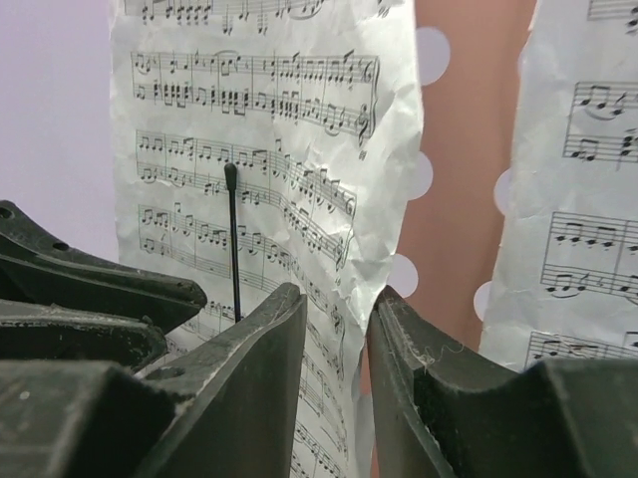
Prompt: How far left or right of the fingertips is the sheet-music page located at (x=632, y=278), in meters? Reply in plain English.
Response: The left/right displacement of the sheet-music page located at (x=632, y=278) relative to the tool tip is 0.097 m right.

